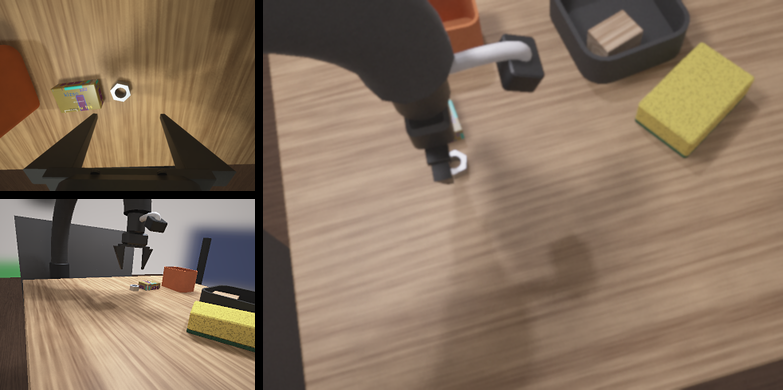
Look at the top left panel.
Question: Can you see if the nut is left of the fingertips? (yes/no)
Answer: Yes.

Question: Along the approach vector, what's the offset from the TCP to the nut? (in cm) Digits only.
Answer: 5.4

